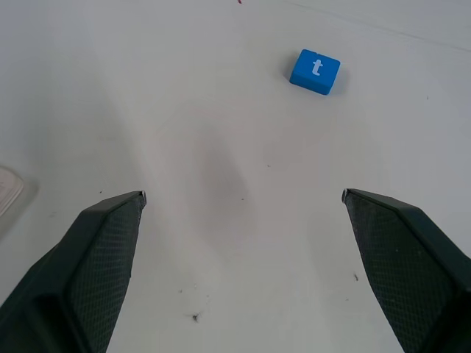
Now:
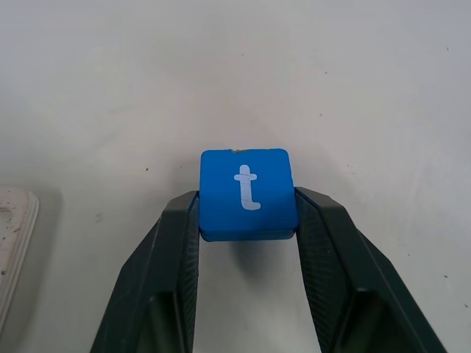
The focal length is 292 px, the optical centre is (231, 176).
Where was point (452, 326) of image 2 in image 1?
out of view
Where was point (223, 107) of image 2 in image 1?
[195, 166]
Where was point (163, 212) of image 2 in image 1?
on the gripper
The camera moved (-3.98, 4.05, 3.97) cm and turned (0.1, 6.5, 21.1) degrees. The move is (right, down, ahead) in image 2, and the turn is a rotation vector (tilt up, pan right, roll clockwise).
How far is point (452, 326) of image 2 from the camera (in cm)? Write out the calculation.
Same point in image 1: out of view, so can't triangulate
Depth ≈ 9.8 cm
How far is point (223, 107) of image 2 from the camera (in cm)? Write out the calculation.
Same point in image 1: (195, 166)
Lens distortion: small
With the camera's turn undone = (195, 166) rotated by (-0.1, -6.5, -21.1) degrees = (160, 186)
Parallax in y = 186 - 107 = 79 px
Pixels from centre = 186 - 176 = 10 px
Depth = (focal length × move down - pixels from centre × move ahead) / parallax = (292 × 4.05 - 10 × 3.97) / 79 = (1182.6 - 39.7) / 79 = 1142.9 / 79 = 14.5 cm
